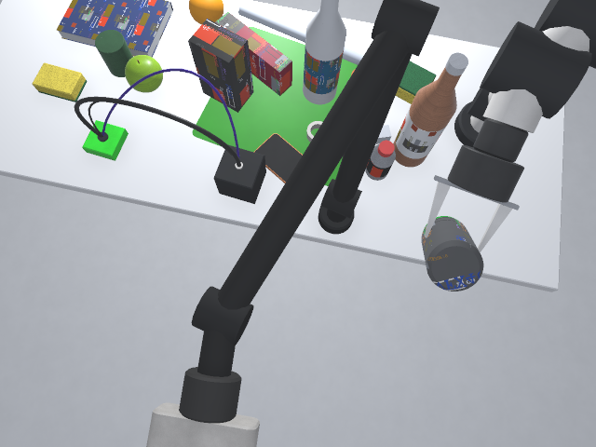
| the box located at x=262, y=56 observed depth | 96 cm |
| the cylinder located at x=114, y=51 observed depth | 96 cm |
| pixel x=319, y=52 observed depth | 86 cm |
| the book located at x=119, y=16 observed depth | 105 cm |
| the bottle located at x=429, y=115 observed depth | 80 cm |
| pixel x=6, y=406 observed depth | 155 cm |
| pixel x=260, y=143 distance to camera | 99 cm |
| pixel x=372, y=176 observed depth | 96 cm |
